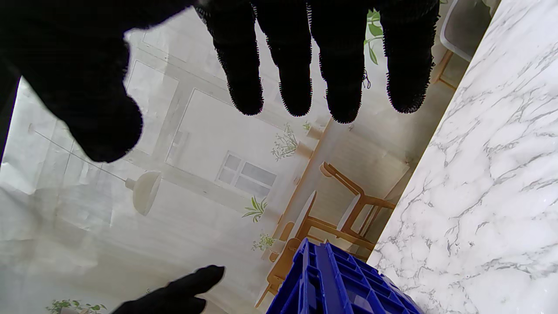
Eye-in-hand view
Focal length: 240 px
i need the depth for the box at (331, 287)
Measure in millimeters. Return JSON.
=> {"estimate_mm": 171}
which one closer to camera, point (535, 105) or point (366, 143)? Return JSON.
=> {"estimate": "point (535, 105)"}
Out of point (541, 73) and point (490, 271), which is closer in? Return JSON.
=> {"estimate": "point (490, 271)"}
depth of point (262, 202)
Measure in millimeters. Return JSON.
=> {"estimate_mm": 686}
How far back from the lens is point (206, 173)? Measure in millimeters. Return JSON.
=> {"estimate_mm": 665}
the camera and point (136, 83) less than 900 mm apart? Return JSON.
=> {"estimate": true}
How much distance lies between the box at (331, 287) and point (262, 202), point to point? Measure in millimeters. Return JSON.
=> {"estimate_mm": 526}
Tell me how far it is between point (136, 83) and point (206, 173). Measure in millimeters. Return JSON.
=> {"estimate_mm": 296}
